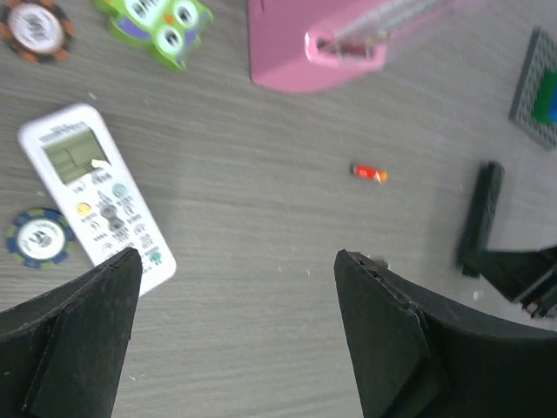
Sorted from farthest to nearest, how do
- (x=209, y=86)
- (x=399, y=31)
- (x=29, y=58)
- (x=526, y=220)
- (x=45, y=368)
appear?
(x=526, y=220)
(x=209, y=86)
(x=399, y=31)
(x=29, y=58)
(x=45, y=368)

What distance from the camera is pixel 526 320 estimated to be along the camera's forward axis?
63.9 centimetres

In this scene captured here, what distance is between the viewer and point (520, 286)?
42.7 centimetres

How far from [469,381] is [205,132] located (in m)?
0.259

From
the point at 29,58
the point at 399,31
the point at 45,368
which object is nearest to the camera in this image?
the point at 45,368

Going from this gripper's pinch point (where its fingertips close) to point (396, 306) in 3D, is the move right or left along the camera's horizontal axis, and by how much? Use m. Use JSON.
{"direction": "right", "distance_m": 0.043}

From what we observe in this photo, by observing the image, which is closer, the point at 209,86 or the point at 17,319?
the point at 17,319

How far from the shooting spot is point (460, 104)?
18.29 inches

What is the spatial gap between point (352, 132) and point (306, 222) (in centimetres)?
10.0

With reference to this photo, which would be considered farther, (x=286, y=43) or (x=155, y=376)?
(x=155, y=376)

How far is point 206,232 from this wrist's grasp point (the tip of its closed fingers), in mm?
161

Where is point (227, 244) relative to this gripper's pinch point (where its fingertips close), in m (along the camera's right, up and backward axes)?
(-0.029, -0.011, -0.166)

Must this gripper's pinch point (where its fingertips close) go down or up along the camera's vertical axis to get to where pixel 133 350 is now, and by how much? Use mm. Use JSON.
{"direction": "down", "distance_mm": 90}

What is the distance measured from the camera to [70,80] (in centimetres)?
23.5

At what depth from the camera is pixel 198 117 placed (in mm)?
287

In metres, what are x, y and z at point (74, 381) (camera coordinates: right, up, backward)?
(-0.047, -0.040, -0.083)

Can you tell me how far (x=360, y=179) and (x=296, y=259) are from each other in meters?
0.107

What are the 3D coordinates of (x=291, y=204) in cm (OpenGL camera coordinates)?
(1.1, 0.4, -34.6)

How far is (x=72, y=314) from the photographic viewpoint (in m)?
0.082

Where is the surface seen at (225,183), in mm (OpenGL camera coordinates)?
(-44, 21, -306)

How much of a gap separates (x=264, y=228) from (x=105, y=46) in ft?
0.610

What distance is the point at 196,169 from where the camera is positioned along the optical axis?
0.291 m

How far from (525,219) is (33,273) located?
2.092 feet

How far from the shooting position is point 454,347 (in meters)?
0.070

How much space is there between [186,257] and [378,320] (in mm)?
215

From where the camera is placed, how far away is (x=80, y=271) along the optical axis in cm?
25.3

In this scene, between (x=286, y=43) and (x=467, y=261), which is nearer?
(x=286, y=43)
